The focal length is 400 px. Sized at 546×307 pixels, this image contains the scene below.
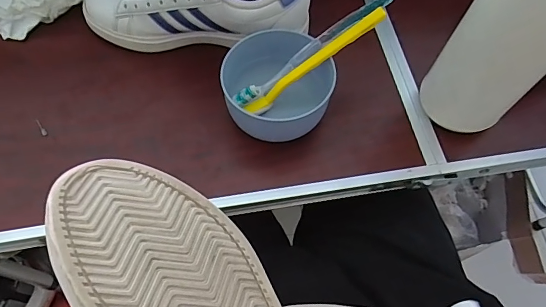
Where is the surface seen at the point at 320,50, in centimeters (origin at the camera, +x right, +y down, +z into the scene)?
(4.4, -9.9, 40.9)

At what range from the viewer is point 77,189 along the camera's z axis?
221 mm

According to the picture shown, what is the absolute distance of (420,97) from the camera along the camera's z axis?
448 millimetres

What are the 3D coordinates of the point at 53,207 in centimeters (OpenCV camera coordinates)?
(-12.0, 2.9, 20.7)

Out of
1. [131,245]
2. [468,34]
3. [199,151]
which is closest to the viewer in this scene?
[131,245]

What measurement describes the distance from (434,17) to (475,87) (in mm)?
143

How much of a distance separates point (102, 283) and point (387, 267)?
0.963ft

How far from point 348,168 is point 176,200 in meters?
0.22

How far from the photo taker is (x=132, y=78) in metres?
0.46

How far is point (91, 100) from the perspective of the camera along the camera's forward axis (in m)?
0.44

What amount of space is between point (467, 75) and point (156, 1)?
1.008ft

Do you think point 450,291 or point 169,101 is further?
point 169,101

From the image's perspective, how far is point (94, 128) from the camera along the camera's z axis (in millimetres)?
426

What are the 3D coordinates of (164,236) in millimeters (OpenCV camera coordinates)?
(-63, 48, 222)

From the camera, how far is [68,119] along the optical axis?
0.42 metres

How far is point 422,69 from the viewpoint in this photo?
46.6 cm

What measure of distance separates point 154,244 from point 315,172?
22.0cm

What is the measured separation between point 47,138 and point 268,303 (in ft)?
1.04

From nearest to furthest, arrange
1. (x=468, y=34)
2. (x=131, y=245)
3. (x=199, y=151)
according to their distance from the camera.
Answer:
(x=131, y=245) < (x=468, y=34) < (x=199, y=151)

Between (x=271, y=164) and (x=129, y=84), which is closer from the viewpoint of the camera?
(x=271, y=164)

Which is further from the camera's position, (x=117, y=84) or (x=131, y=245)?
(x=117, y=84)

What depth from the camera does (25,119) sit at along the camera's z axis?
412 millimetres

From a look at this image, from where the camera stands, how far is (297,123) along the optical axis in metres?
0.41
